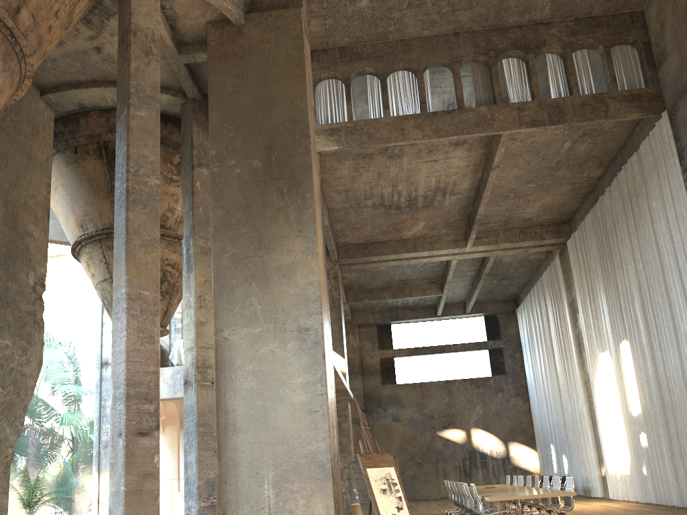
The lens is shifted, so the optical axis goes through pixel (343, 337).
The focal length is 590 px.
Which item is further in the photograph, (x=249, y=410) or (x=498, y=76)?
(x=498, y=76)

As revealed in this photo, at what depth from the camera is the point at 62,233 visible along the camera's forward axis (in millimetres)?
10357

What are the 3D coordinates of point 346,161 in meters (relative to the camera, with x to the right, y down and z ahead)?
(0.08, -4.60, 15.47)

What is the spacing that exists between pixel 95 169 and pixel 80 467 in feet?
152

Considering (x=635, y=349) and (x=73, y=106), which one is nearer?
(x=73, y=106)

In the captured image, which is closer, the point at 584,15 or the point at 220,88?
the point at 220,88

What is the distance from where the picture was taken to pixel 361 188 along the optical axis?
55.7 feet

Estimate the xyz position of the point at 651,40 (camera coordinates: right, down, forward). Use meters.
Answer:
(7.15, -6.90, 13.70)

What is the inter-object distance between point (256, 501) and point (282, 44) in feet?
16.0

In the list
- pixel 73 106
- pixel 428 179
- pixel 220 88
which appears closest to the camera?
pixel 220 88

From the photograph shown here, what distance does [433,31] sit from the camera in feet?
46.4

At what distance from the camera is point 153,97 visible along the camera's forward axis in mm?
5793

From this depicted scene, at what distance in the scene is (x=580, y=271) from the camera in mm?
19294

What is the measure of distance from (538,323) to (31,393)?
21732mm

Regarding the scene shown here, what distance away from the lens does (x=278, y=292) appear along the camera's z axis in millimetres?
5861

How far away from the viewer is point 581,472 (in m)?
21.0

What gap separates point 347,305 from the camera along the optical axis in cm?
2662

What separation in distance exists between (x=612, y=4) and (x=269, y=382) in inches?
528

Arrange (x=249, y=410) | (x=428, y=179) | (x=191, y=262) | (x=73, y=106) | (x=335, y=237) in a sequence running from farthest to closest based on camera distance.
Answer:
(x=335, y=237) > (x=428, y=179) > (x=73, y=106) > (x=191, y=262) > (x=249, y=410)

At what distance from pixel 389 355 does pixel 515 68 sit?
17.2m

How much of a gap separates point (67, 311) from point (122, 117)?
54473mm

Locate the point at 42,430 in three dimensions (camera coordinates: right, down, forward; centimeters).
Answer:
(-2360, 735, 4625)

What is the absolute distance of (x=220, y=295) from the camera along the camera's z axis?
5.91 m
